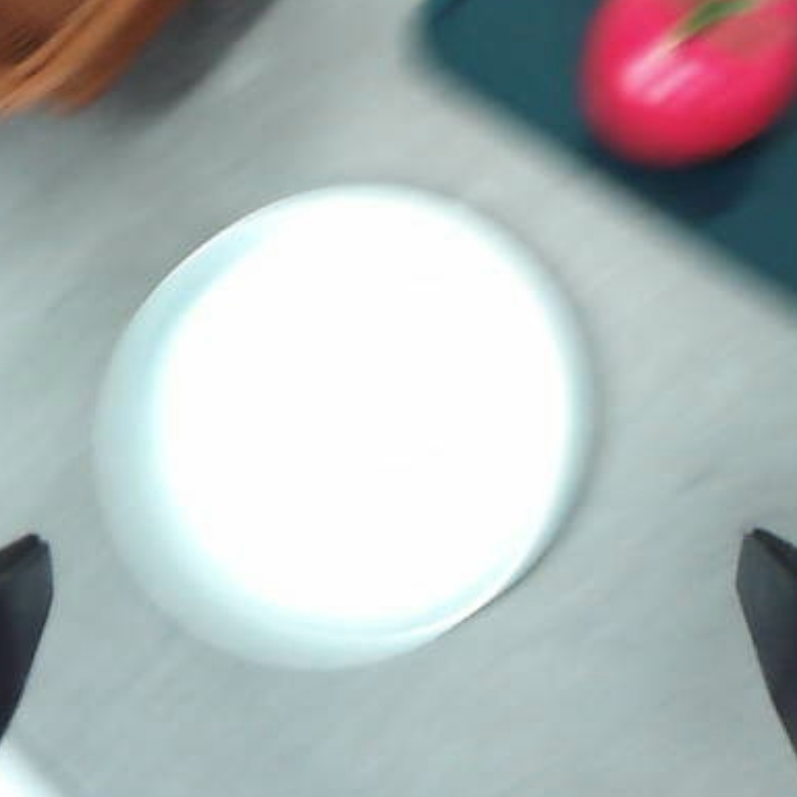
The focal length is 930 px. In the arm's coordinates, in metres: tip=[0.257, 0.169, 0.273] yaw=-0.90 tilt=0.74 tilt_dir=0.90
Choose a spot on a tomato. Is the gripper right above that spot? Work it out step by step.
Tomato: at (702, 40)
Where the gripper would land: (521, 634)
Error right in the picture ≈ 0.074 m
Error up in the picture ≈ 0.198 m
Picture right, in the arm's axes = (cos(yaw), sin(yaw)) = (cos(-0.90), sin(-0.90)) = (0.622, -0.783)
Picture up, in the arm's axes = (-sin(yaw), cos(yaw)) = (0.783, 0.622)
Move = error right · picture right + error up · picture up = 0.074 · (0.622, -0.783) + 0.198 · (0.783, 0.622) = (0.201, 0.065) m
New position = tip + move = (0.257, 0.169) + (0.201, 0.065) = (0.458, 0.234) m
Length of the move = √(0.201² + 0.065²) = 0.211 m
Lined up (within 0.02 m)? 0.211 ≥ 0.02, so no
